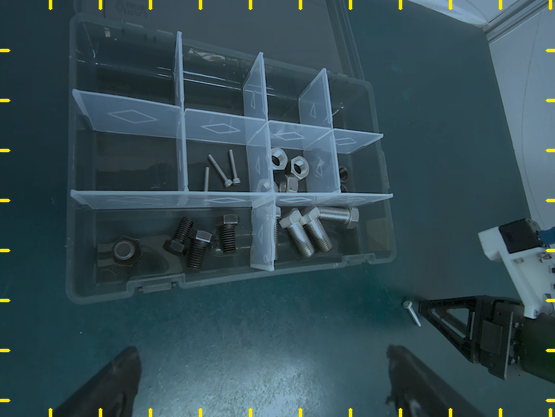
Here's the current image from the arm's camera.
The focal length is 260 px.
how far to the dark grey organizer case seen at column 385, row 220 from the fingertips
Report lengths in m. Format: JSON {"result_m": 0.243}
